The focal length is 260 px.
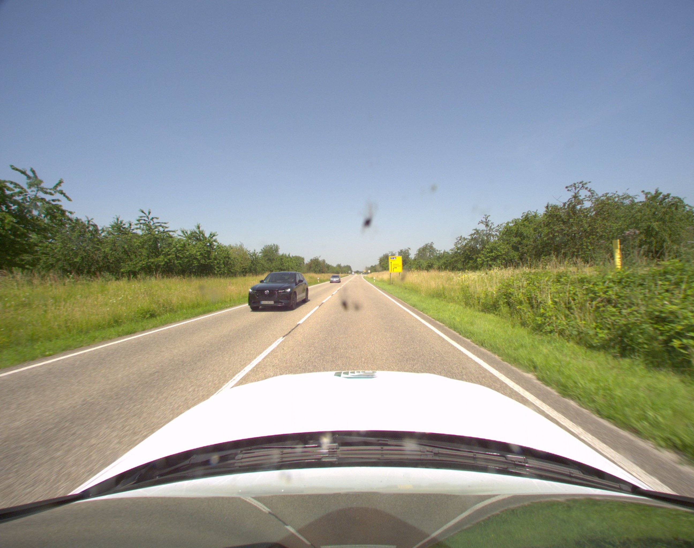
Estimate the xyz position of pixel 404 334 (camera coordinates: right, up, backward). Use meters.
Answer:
(1.34, -1.56, -6.61)

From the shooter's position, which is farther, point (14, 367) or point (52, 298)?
point (52, 298)

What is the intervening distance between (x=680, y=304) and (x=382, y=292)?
1757 cm

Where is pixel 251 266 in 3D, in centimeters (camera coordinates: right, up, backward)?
(-2274, 144, -5877)

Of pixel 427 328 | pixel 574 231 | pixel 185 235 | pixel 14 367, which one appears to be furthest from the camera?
pixel 185 235

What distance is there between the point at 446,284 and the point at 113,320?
14946 millimetres

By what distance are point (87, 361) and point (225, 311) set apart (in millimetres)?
6254

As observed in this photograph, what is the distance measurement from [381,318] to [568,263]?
6372 mm

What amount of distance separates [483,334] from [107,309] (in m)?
11.9

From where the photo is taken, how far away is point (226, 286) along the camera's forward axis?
793 inches

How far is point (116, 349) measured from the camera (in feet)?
18.4

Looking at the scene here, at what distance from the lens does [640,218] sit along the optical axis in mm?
22084

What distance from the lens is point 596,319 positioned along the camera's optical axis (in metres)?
5.39

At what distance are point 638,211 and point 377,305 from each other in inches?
1084

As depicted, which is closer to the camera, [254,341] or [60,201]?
[254,341]

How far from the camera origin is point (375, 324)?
307 inches

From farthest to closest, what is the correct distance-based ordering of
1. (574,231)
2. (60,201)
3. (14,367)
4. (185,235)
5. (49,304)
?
(185,235), (574,231), (60,201), (49,304), (14,367)

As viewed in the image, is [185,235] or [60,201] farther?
[185,235]

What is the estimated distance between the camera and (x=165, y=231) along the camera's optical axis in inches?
1052

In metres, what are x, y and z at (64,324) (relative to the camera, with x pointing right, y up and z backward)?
(-8.32, -1.49, -7.51)

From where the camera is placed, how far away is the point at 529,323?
6.82m

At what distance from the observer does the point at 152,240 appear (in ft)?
82.7

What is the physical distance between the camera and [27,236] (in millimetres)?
14048
